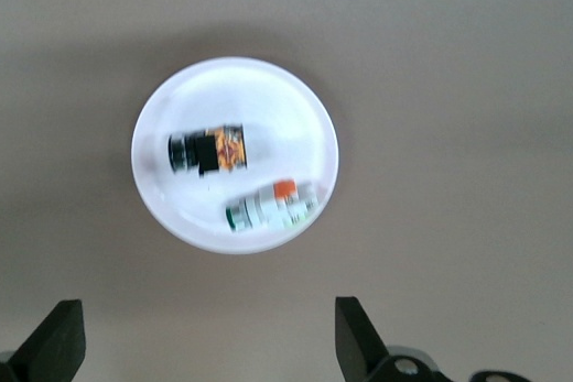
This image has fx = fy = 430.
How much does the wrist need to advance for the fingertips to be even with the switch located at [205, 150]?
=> 209 millimetres more.
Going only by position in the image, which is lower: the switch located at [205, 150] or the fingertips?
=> The fingertips are lower in the image.
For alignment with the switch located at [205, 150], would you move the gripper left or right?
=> Left for the switch located at [205, 150].
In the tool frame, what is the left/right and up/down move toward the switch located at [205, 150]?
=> Go 14 millimetres left and 36 millimetres up.
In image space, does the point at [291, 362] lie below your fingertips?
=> Yes.
